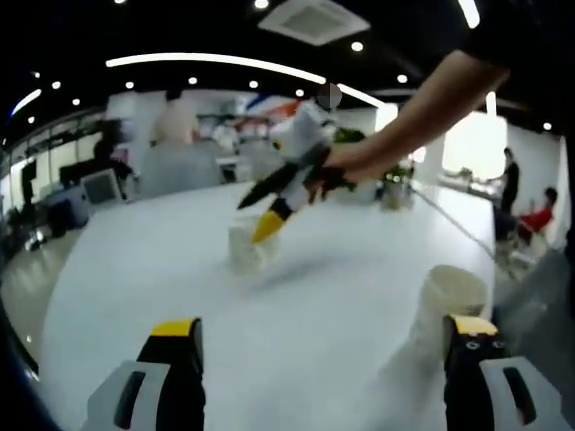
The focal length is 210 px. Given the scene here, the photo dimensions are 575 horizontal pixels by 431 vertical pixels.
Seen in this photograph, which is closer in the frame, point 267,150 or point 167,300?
point 167,300

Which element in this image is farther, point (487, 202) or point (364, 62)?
point (364, 62)

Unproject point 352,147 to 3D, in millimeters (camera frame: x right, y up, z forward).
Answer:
(100, 109, 316)

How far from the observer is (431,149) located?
178.23 inches

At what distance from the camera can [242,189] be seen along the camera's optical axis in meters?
1.043

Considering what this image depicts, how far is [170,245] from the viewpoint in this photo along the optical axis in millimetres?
456

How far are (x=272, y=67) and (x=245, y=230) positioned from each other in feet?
13.345

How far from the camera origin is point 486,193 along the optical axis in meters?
2.005

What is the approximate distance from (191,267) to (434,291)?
391 mm

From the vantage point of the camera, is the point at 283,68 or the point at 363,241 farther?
the point at 283,68

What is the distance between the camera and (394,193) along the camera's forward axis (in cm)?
75.3

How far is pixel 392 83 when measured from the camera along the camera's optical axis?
3940mm

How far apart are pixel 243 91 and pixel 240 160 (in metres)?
3.390

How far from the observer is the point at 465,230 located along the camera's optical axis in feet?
1.857

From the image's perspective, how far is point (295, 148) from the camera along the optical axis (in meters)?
0.298

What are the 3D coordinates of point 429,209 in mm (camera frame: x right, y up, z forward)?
(634, 36, 809)

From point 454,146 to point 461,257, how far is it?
5.489m

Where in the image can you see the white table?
(156, 273)
